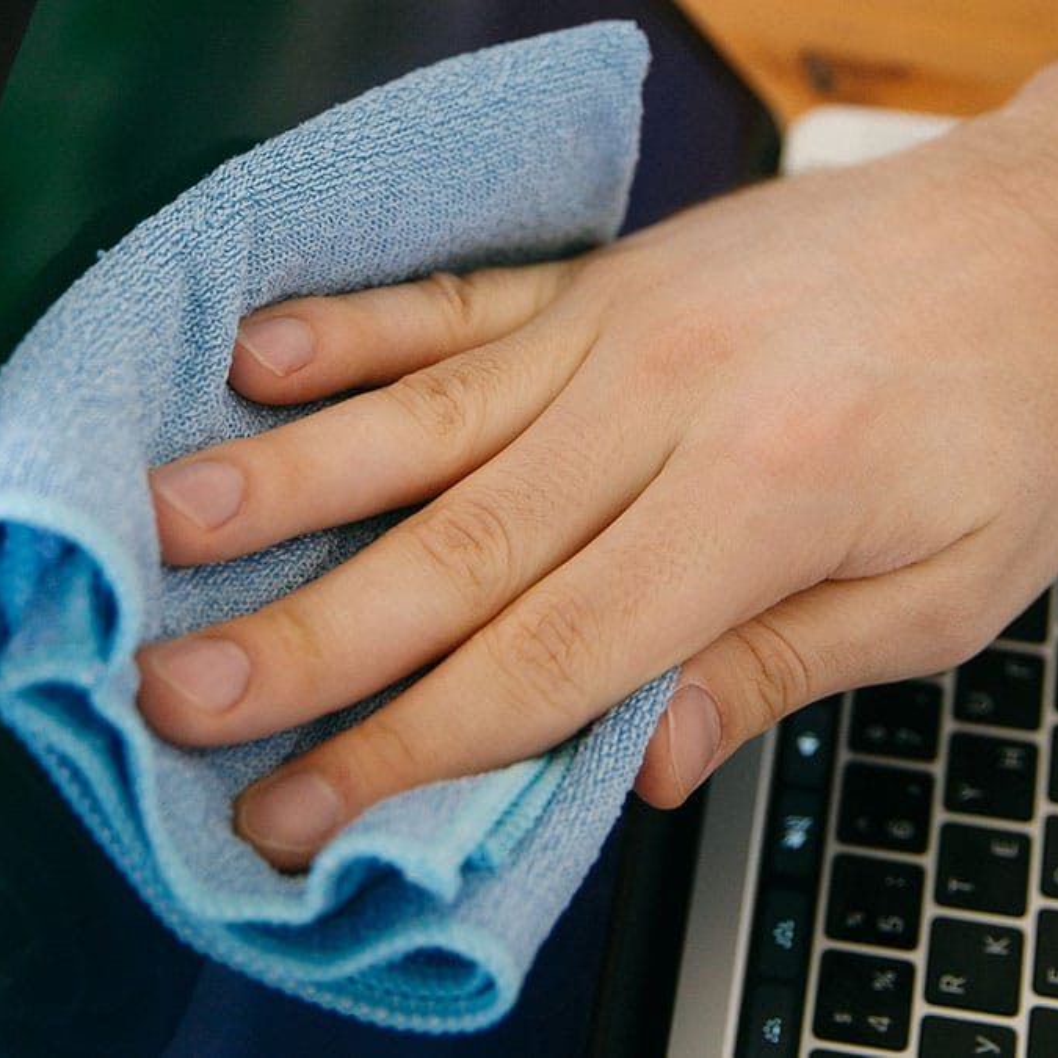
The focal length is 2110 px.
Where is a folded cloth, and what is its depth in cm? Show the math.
Location: (163, 400)
Edge pixels: (231, 964), (329, 113)
Size in pixels = √((329 - 231)² + (964 - 113)²) = 857 px
Real size ≈ 13.5 cm
Distance from the camera = focal length · real size / size in pixels = 2110 · 13.5 / 857 = 33.2 cm
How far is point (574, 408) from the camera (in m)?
0.407
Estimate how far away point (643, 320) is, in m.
0.422
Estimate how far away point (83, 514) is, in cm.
30.5
